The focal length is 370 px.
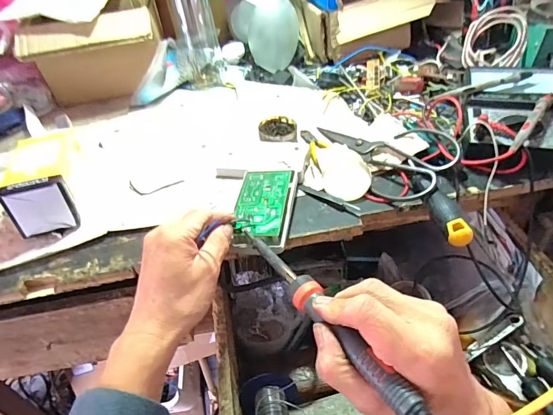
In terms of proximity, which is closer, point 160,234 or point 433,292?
point 160,234

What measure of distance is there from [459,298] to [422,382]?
10.43 inches

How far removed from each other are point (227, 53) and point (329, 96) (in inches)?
10.39

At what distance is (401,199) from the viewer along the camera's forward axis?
0.416m

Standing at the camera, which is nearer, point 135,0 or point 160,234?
point 160,234

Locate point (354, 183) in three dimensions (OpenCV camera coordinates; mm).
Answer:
(90, -27, 437)

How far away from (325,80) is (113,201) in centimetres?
37.1

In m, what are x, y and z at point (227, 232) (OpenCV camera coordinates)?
(-0.048, 0.025, 0.368)

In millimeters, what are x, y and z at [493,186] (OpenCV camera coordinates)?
(240, -23, 424)

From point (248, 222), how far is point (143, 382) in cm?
17.4

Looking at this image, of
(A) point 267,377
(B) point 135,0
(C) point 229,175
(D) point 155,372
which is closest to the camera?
(D) point 155,372

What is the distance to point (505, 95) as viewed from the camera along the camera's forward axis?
1.524 feet

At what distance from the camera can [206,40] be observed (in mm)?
658

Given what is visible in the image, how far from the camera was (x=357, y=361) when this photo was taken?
0.253m

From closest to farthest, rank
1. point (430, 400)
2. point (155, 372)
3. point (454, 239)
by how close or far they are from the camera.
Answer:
1. point (430, 400)
2. point (155, 372)
3. point (454, 239)

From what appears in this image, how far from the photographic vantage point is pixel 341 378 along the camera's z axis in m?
0.251

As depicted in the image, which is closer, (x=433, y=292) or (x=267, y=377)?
(x=267, y=377)

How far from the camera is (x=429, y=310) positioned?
252mm

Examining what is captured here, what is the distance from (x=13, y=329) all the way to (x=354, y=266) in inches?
17.58

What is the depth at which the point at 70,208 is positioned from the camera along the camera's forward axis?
416 mm

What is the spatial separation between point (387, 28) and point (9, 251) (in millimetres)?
635

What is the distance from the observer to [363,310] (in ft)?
0.790

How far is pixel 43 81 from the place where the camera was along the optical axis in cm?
63.9
